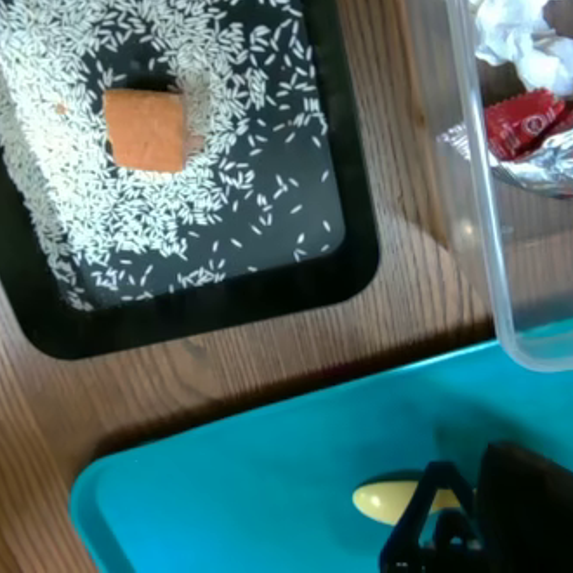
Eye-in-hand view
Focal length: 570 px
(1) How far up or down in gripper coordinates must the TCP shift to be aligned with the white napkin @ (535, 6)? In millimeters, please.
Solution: 66 millimeters up.
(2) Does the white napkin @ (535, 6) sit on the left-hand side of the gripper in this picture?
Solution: No.
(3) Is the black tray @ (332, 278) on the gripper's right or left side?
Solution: Right.
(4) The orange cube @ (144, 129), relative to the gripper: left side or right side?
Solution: Left.
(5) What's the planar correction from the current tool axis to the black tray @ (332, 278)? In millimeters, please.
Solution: 64 millimeters right / 68 millimeters down.
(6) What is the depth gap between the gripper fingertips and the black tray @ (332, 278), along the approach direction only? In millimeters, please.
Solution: 195 millimeters.
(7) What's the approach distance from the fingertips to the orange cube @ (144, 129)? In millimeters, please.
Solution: 197 millimeters.
